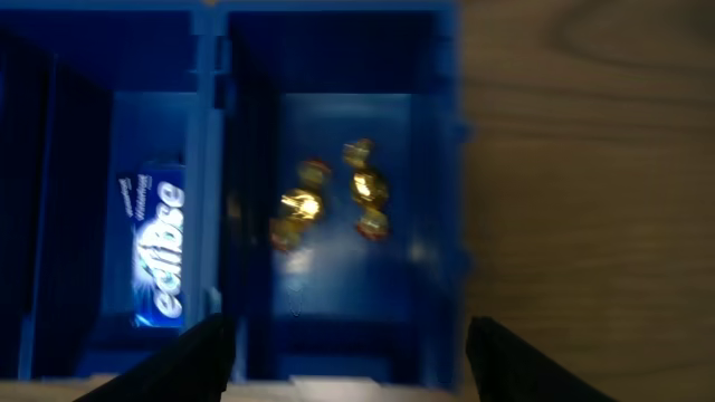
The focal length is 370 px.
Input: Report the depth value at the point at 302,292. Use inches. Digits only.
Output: 8.5
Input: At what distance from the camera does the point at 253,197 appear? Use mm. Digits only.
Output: 180
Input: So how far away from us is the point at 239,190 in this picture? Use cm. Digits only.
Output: 16.2
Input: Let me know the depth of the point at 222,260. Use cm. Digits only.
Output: 14.3
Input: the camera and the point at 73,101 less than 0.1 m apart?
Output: No
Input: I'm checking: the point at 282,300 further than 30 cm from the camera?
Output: No
